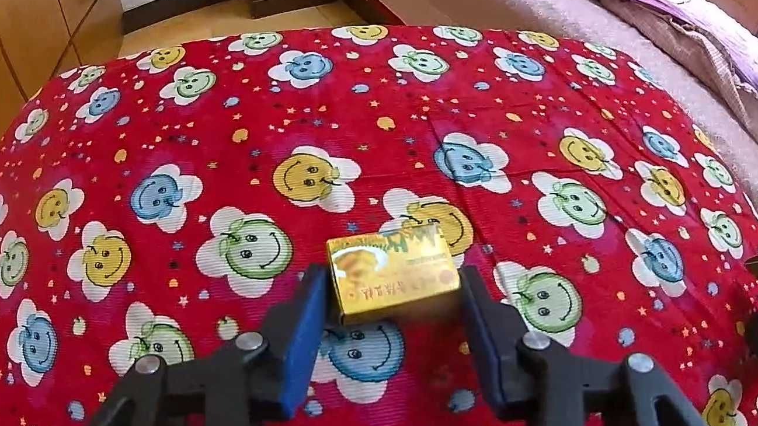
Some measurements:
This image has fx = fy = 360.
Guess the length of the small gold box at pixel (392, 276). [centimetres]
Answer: 3.9 centimetres
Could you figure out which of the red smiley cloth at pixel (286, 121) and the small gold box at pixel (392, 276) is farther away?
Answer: the red smiley cloth
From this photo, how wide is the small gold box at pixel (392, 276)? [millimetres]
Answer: 26 millimetres
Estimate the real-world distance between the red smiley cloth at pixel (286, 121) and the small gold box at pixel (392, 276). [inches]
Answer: 4.2 inches
